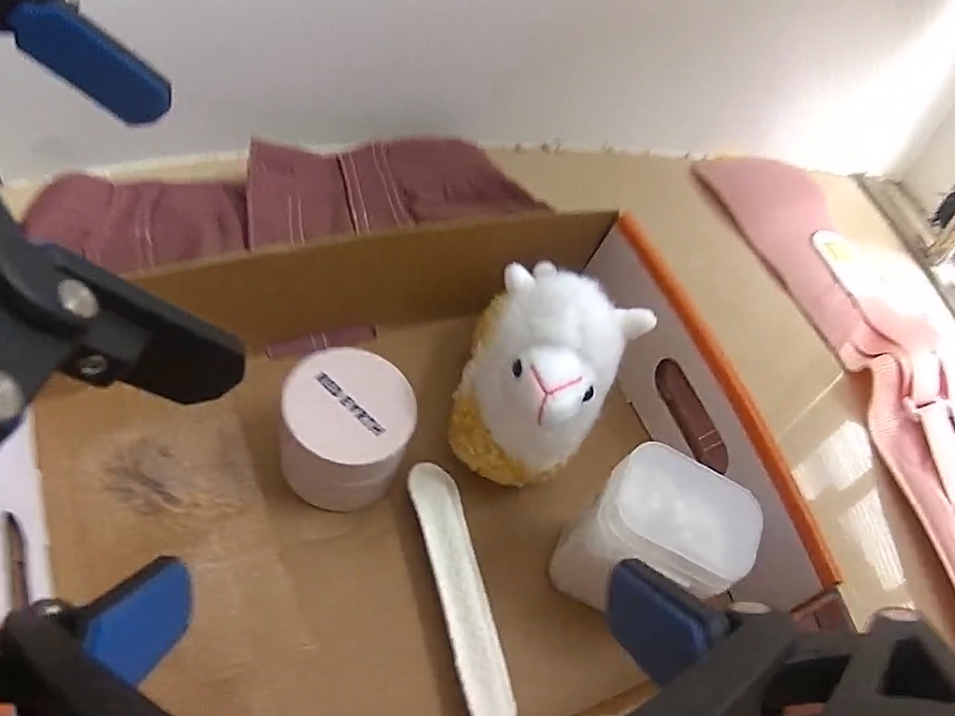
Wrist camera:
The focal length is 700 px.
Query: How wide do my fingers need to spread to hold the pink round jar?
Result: 2.3 inches
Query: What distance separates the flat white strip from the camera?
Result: 12.0 inches
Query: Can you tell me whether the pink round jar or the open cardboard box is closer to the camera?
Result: The pink round jar
